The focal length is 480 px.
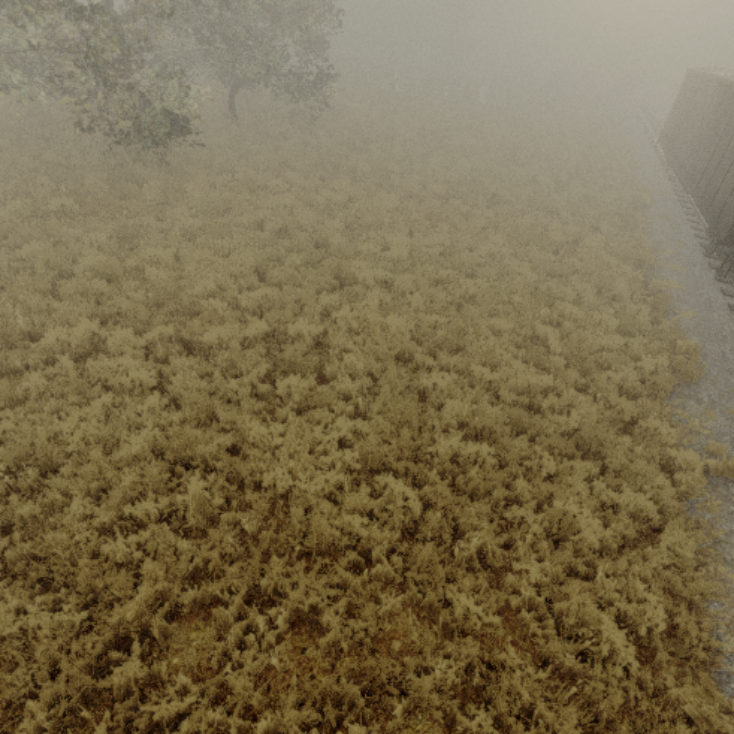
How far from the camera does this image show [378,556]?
6.15 m

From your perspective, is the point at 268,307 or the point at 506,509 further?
the point at 268,307

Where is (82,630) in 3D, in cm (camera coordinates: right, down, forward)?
(-298, 279, 530)

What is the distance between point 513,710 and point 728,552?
3.89 m

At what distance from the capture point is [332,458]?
708 centimetres

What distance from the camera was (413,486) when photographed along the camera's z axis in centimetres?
737

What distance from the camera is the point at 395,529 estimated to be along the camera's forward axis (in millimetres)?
6513

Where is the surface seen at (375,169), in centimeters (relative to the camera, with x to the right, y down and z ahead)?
(45, -833, 2026)

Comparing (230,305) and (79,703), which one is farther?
(230,305)

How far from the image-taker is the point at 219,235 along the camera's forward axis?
41.8 ft

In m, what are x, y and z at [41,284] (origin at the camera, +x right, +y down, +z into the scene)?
(-6.34, -1.61, 9.93)

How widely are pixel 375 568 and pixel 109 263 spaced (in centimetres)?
913

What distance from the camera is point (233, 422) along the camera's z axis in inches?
310

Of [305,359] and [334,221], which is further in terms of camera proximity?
[334,221]

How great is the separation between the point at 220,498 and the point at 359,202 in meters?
12.5

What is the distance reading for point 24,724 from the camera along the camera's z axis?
181 inches

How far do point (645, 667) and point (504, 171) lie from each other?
2201 centimetres

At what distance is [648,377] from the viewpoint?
937cm

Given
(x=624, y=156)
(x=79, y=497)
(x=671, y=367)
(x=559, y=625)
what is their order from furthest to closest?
(x=624, y=156) → (x=671, y=367) → (x=79, y=497) → (x=559, y=625)

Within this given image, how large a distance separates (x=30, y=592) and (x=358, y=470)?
162 inches

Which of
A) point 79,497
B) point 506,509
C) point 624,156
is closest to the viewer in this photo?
point 79,497

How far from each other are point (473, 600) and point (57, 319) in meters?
8.60
